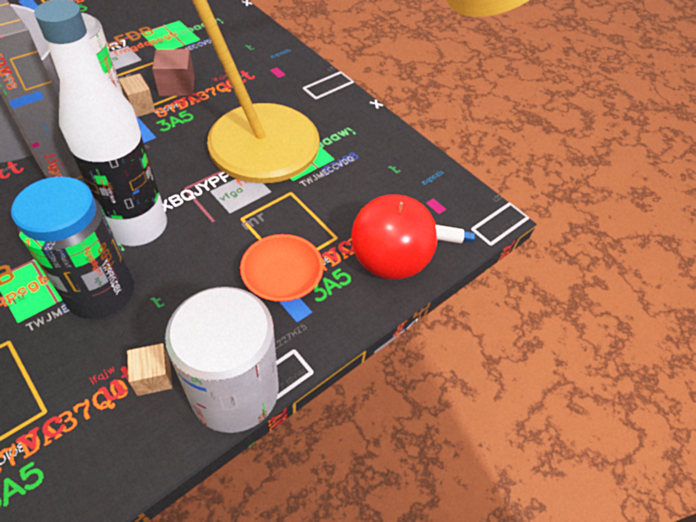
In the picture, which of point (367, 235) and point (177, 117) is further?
point (177, 117)

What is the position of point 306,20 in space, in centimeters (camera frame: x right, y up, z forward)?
(-17.1, 99.4, 222.5)

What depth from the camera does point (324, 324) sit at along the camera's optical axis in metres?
0.51

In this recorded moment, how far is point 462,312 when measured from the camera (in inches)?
55.87

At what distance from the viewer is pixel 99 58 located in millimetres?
558

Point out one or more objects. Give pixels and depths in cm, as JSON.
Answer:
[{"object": "bottle", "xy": [101, 129], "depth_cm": 43.6}, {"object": "block", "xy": [137, 94], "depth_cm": 64.6}, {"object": "jar", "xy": [74, 246], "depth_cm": 41.3}, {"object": "can", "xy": [225, 358], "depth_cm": 36.2}]

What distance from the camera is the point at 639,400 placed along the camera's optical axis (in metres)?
1.30

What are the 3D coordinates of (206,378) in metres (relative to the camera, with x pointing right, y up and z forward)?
(-0.093, -0.077, 0.356)

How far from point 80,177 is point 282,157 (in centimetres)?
21.5

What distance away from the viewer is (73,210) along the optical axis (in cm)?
40.6

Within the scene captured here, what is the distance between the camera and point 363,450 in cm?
118.7

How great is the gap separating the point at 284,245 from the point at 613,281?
126.6 centimetres

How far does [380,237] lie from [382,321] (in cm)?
8.3

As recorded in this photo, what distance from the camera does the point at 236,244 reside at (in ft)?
1.83

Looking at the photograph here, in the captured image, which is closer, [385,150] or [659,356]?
[385,150]

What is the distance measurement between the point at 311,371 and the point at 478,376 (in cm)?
92.3

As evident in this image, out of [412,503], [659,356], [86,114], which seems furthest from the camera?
[659,356]

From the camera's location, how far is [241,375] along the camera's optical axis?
36.2 centimetres
